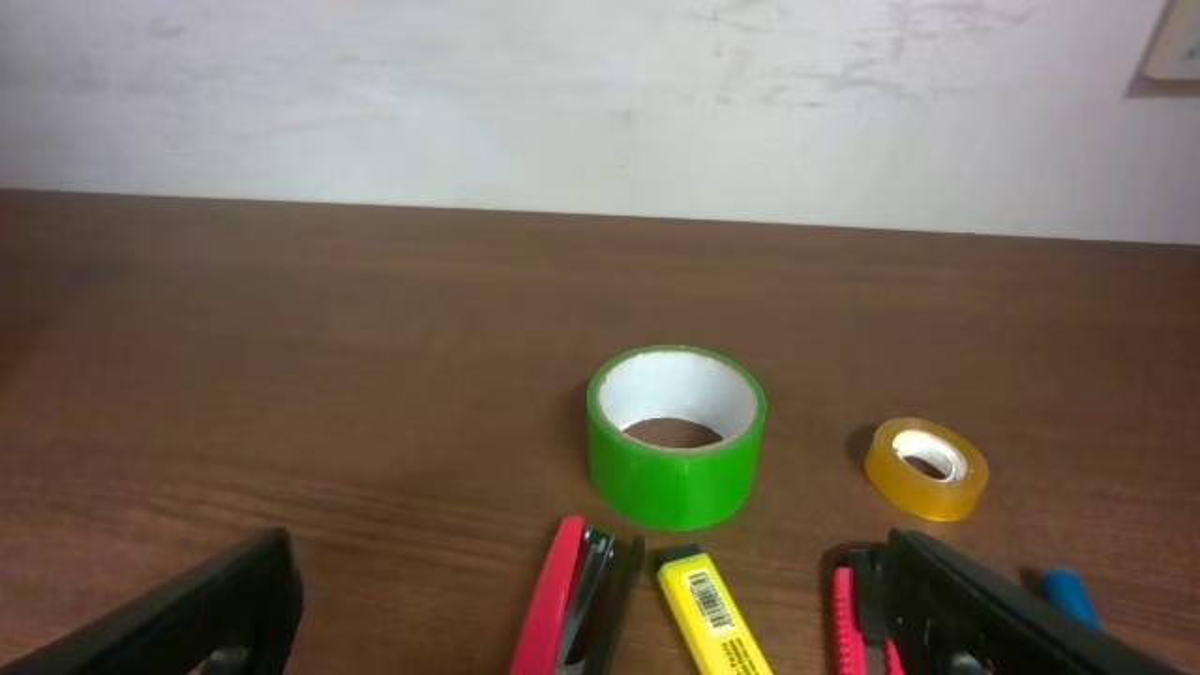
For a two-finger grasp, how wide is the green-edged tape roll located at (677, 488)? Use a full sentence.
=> Width-wise, the green-edged tape roll located at (677, 488) comes in at 0.080 metres.
